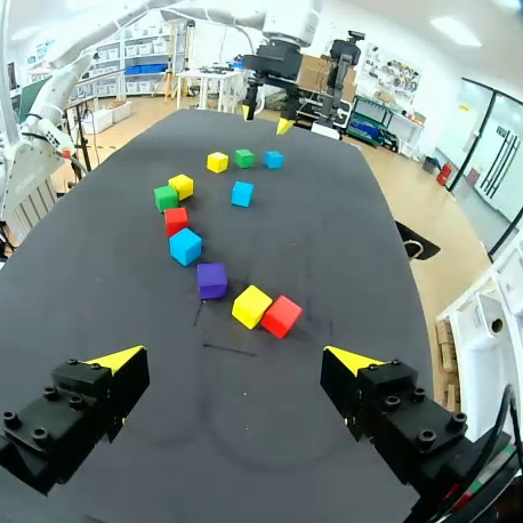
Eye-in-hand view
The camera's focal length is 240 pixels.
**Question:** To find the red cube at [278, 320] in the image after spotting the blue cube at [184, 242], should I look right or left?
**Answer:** right

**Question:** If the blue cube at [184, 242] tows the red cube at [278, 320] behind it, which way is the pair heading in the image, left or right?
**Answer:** left

